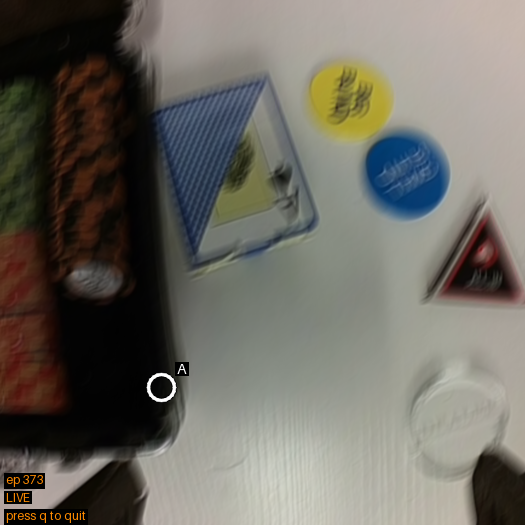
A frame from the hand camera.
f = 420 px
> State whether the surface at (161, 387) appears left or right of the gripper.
left
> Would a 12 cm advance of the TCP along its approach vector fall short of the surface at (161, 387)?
No
